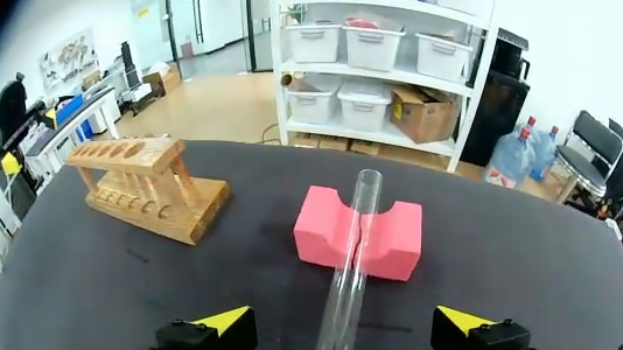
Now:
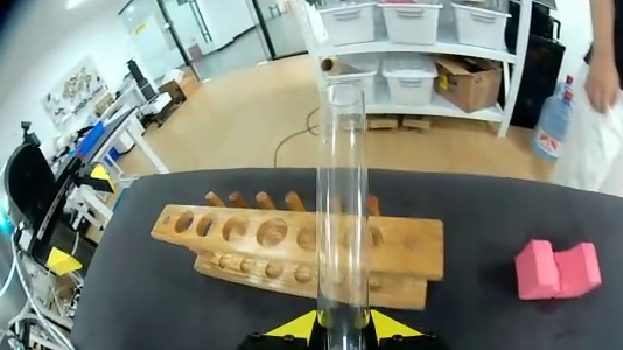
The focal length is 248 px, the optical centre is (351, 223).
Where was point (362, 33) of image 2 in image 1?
[324, 53]
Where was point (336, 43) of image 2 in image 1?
[298, 60]
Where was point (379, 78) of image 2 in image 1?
[334, 100]
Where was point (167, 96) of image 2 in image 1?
[148, 87]
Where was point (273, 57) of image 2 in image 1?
[253, 70]
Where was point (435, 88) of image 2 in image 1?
[388, 115]
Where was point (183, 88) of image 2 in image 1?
[165, 82]
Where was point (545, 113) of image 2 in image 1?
[498, 150]
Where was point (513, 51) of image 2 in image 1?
[471, 86]
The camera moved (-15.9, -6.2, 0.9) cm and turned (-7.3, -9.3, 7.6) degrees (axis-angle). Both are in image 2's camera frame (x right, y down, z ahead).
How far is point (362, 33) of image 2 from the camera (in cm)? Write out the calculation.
In image 1: (324, 53)
Lens distortion: too large to triangulate
Depth by eye ≈ 98.1 cm
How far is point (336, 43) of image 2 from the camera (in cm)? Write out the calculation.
In image 1: (298, 60)
Lens distortion: too large to triangulate
Depth by eye ≈ 104.9 cm
